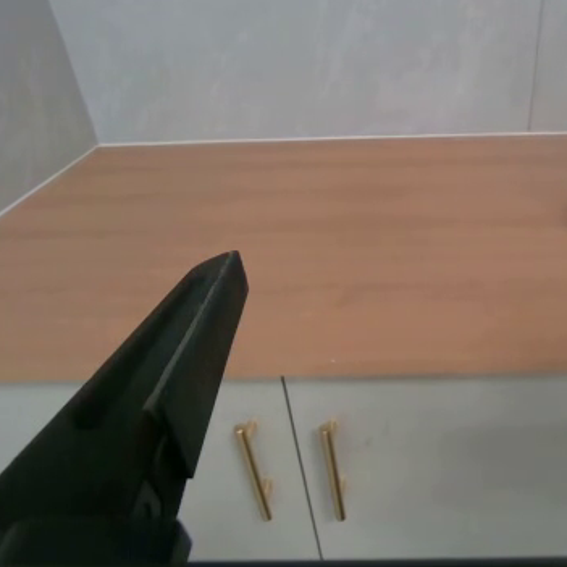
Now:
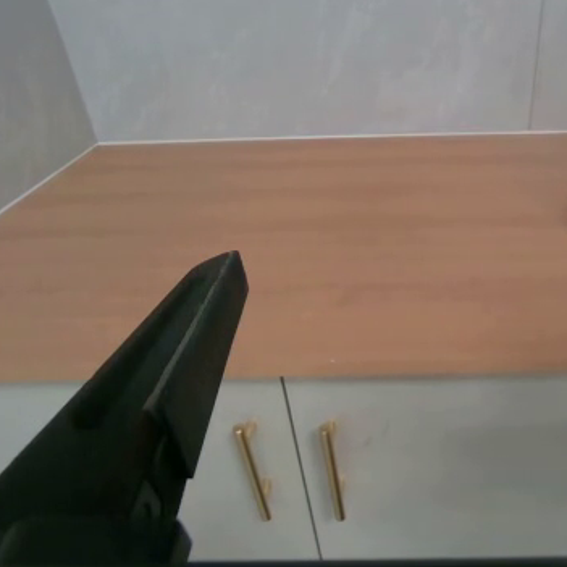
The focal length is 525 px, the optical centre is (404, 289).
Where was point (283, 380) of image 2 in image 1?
[284, 380]
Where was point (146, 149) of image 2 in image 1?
[146, 150]
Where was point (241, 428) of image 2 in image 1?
[242, 428]
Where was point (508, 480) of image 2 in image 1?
[507, 480]
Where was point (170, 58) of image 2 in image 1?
[170, 60]
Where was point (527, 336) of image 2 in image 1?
[526, 336]
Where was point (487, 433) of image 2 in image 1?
[486, 433]
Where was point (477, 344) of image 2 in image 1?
[476, 344]
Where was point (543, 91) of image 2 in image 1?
[543, 92]
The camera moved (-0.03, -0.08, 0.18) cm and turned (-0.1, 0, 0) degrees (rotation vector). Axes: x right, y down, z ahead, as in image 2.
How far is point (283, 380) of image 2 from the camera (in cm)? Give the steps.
Match in image 1: (284, 380)
Lens distortion: small
Corrected for the turn = (284, 380) rotated by (0.1, 0, 0) degrees = (284, 379)
Disparity in x = 284 - 283 = 1 px, too small to triangulate
Depth ≈ 45.8 cm
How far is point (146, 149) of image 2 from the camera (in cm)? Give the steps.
Match in image 1: (146, 150)
Lens distortion: small
Corrected for the turn = (146, 150) rotated by (0.1, 0, 0) degrees = (146, 149)
Disparity in x = 146 - 146 = 0 px, too small to triangulate
Depth ≈ 91.7 cm
